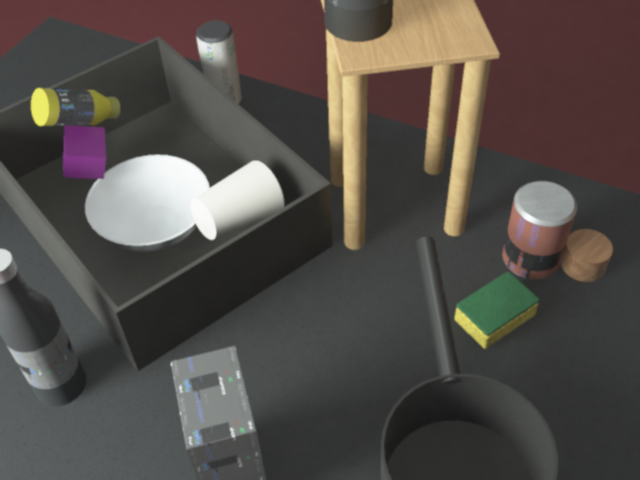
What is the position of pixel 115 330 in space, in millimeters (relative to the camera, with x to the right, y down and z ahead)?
(-238, 105, 949)

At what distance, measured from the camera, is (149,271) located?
1066 mm

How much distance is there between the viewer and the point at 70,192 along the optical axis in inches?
45.84

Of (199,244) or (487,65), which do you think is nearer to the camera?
(487,65)

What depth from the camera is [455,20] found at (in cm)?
90.7

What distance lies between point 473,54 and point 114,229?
53.0 centimetres

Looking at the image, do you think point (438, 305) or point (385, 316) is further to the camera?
point (385, 316)

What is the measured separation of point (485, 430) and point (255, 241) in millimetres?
340

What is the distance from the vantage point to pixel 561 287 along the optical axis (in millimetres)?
1032

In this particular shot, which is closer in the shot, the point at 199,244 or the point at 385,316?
the point at 385,316

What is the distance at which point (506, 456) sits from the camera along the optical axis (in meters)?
0.882

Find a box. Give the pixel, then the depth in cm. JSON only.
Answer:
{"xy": [217, 417], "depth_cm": 74.1}

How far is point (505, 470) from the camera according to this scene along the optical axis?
0.872m

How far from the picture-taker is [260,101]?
128.6 cm

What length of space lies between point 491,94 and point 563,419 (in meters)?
1.737

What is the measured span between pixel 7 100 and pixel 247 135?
0.454 metres

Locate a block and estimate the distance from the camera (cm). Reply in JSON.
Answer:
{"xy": [84, 152], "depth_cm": 107.5}

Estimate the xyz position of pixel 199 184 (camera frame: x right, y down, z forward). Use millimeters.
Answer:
(-164, -76, 1110)

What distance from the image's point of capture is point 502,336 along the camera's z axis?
0.983 m
